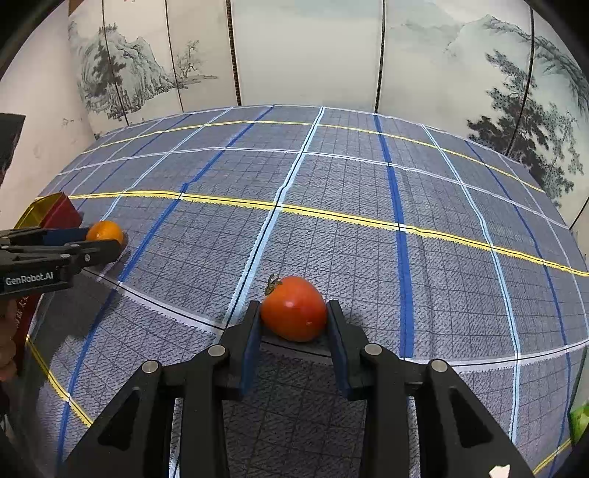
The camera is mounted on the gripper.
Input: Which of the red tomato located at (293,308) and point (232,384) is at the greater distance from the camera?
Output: The red tomato located at (293,308).
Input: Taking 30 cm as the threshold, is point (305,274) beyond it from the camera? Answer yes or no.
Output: No.
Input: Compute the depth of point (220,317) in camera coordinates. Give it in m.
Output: 0.128 m.
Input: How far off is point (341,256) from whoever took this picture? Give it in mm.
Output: 154 mm.
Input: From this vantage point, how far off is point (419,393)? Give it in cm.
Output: 6.0 cm.
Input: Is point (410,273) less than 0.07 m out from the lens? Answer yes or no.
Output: No.
